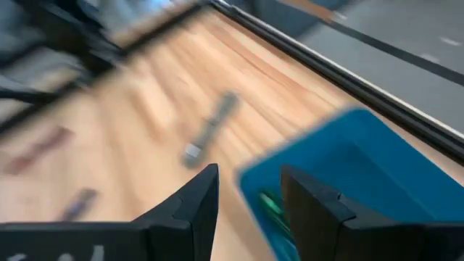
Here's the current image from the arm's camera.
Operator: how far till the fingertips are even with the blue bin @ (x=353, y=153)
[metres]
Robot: 0.208 metres
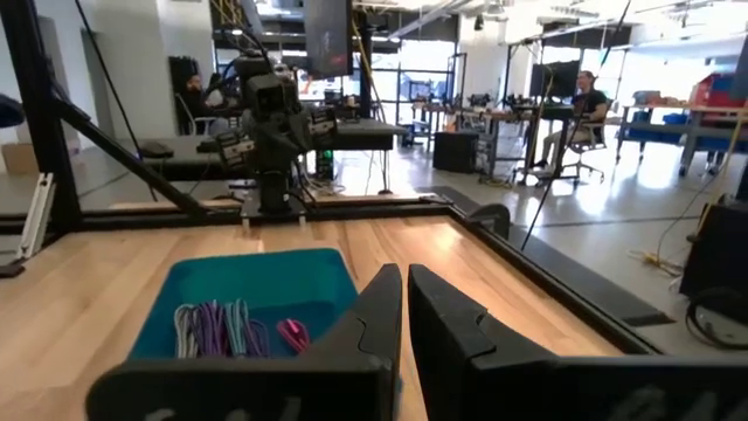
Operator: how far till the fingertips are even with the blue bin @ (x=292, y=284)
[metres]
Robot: 0.328 metres
